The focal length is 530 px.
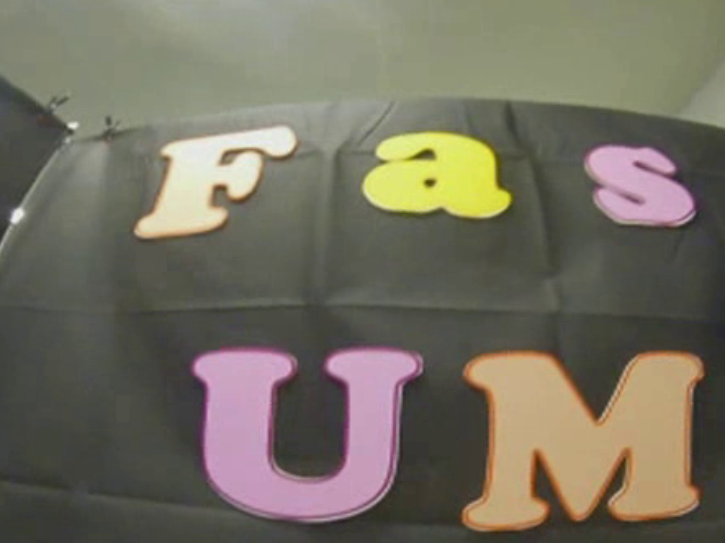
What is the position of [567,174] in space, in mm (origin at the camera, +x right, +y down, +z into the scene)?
(374, -220, 892)

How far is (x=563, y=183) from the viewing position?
0.877 m

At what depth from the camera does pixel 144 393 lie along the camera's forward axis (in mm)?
702

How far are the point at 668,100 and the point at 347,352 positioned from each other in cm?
255.0

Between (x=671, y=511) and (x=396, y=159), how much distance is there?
791mm

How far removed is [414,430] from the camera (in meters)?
0.639

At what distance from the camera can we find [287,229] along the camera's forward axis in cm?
84.8

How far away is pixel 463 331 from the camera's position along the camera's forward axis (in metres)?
0.701

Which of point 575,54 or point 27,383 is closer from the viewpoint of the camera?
point 27,383

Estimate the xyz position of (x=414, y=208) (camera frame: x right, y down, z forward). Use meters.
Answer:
(0.088, -0.122, 0.859)

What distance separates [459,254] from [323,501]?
458 millimetres

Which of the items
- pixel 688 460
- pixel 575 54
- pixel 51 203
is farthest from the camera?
pixel 575 54

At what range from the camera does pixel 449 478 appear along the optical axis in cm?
61.0

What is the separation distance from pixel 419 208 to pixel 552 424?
0.440 metres

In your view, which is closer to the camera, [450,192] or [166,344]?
[166,344]

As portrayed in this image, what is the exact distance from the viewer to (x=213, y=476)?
640mm

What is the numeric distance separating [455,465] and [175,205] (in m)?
0.697

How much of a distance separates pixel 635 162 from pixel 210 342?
854 mm

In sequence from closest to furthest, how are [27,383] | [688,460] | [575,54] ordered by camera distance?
[688,460], [27,383], [575,54]

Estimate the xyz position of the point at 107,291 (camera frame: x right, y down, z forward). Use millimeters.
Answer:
(-429, 22, 803)

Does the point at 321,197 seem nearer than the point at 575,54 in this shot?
Yes

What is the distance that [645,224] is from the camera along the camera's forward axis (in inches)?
31.15

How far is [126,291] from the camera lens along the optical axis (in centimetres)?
80.3
